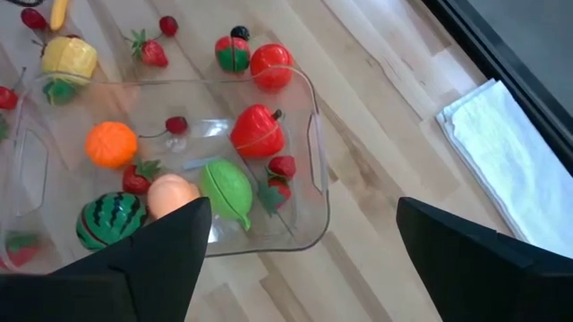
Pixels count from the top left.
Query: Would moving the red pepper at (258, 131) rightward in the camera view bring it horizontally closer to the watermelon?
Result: no
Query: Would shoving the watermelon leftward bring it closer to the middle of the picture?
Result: no
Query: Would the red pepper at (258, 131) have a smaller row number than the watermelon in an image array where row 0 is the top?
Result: yes
